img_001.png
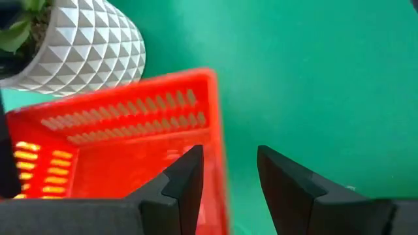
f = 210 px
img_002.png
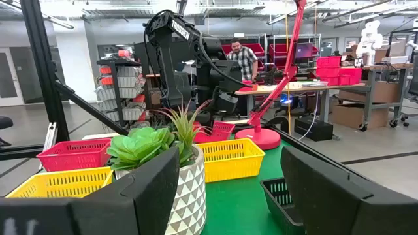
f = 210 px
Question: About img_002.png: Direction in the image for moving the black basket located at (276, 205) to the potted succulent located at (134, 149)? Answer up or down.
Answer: up

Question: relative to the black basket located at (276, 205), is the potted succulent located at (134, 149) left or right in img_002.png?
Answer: left

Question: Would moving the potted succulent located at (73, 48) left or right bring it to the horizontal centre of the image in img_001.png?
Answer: right

